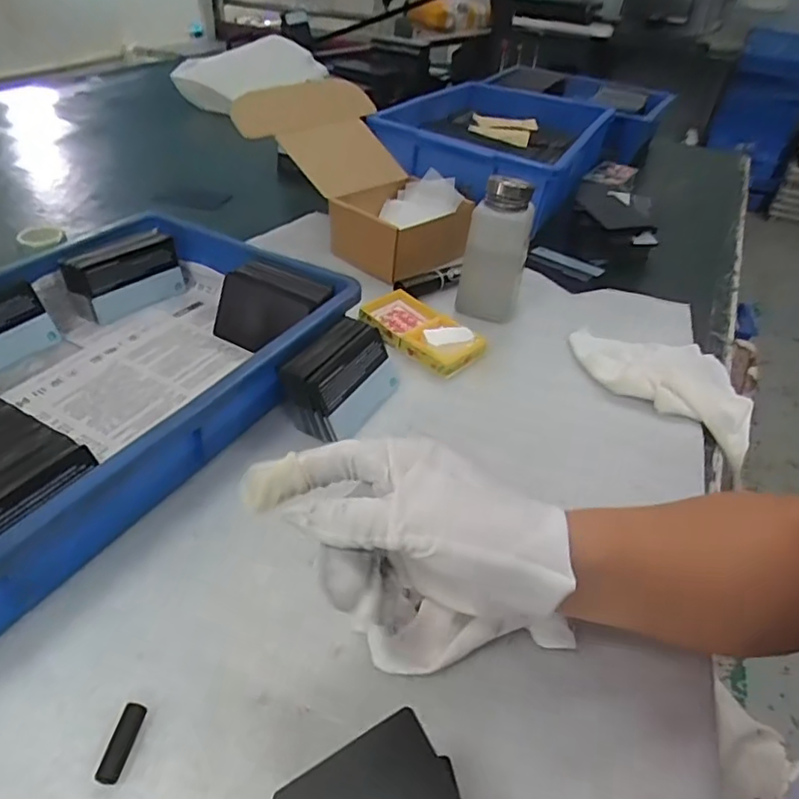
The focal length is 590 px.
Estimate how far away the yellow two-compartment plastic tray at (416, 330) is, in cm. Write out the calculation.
Edges: (370, 301), (471, 362)
Physical size: about 10.6 cm
Size in pixels = sqrt((471 - 370)^2 + (362 - 301)^2) = 118 px
Depth = focal length * physical size / size in pixels = 590 * 10.6 / 118 = 53.0 cm
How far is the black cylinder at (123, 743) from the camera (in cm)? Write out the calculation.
Edges: (138, 703), (103, 784)
Physical size: about 3.9 cm
Size in pixels = sqrt((138 - 103)^2 + (784 - 703)^2) = 88 px
Depth = focal length * physical size / size in pixels = 590 * 3.9 / 88 = 26.1 cm
